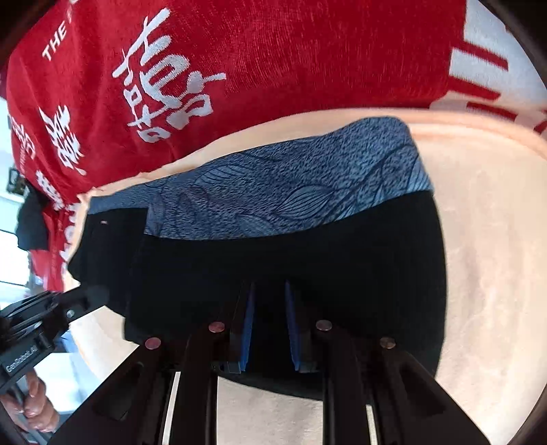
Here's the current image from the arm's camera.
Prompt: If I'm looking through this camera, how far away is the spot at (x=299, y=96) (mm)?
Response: Approximately 147 mm.

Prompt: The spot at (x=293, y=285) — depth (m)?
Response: Approximately 0.113 m.

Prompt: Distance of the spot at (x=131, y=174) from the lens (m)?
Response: Approximately 0.316 m.

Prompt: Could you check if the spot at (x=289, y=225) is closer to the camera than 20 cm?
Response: Yep.

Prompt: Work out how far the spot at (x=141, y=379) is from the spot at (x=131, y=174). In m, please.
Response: Approximately 0.374 m.

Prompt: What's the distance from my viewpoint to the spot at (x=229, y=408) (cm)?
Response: Approximately 13.2 cm.

